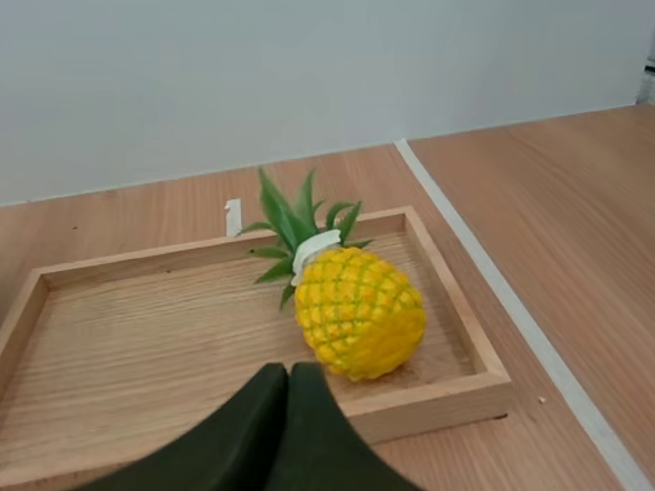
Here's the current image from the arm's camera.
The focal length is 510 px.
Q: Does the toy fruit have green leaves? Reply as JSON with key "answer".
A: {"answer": "yes"}
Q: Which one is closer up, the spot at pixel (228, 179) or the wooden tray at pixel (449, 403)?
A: the wooden tray at pixel (449, 403)
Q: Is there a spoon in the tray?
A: No, there is no spoon in the tray.
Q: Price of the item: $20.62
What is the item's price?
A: $20.62
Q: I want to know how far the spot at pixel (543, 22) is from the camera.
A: 45.2 centimetres
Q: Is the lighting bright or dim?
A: Fairly bright and even
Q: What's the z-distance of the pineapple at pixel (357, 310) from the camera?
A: 22.6 centimetres
